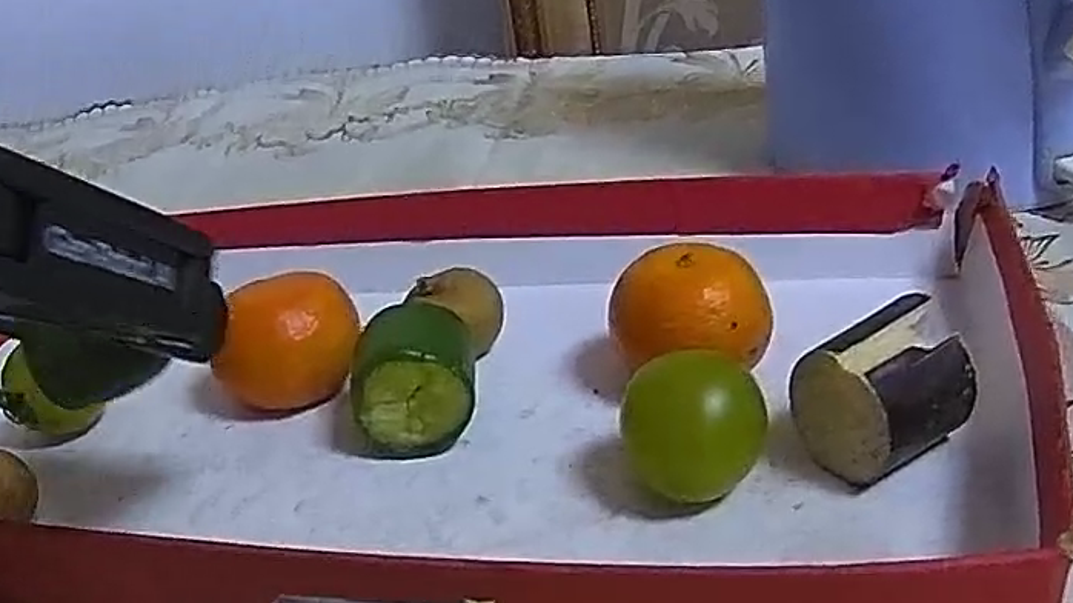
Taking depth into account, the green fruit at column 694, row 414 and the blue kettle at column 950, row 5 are 0.225 metres apart.
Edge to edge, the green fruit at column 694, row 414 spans 0.034 metres.
